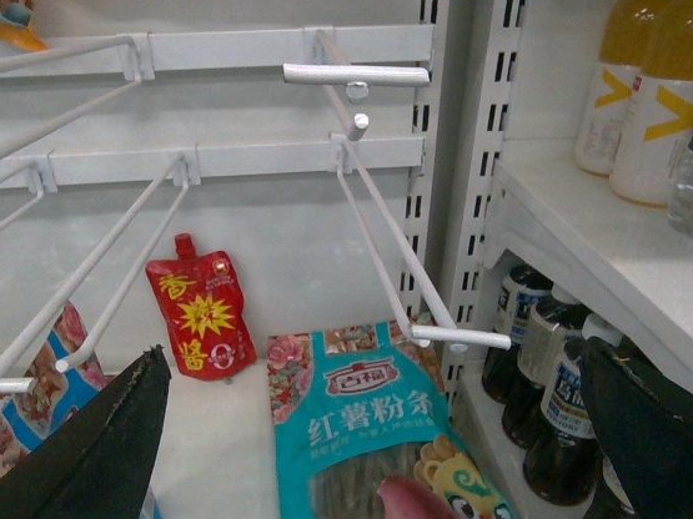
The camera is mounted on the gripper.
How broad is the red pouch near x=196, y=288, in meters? 0.088 meters
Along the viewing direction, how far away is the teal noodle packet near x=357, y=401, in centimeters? 49.6 centimeters
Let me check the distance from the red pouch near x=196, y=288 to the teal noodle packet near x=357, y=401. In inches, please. 8.2 inches
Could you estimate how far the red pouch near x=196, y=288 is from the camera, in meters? 0.546 meters
